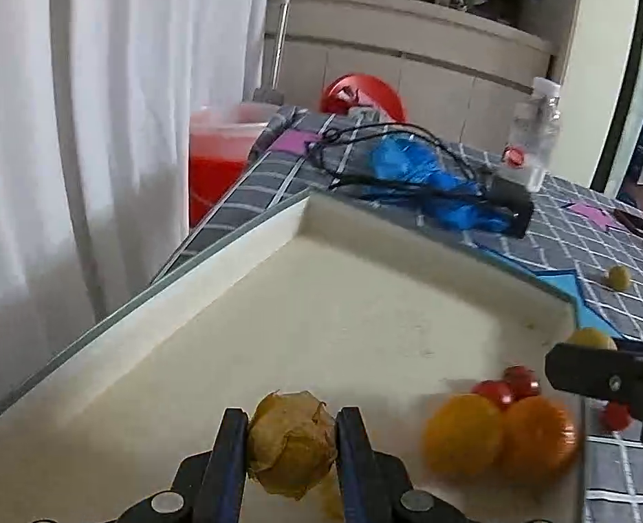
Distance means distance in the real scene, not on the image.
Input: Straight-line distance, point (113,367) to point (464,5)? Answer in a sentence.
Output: I get 85.0in.
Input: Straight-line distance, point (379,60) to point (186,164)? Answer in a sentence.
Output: I get 36.4in.
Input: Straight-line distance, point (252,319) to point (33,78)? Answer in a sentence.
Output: I get 18.0in.
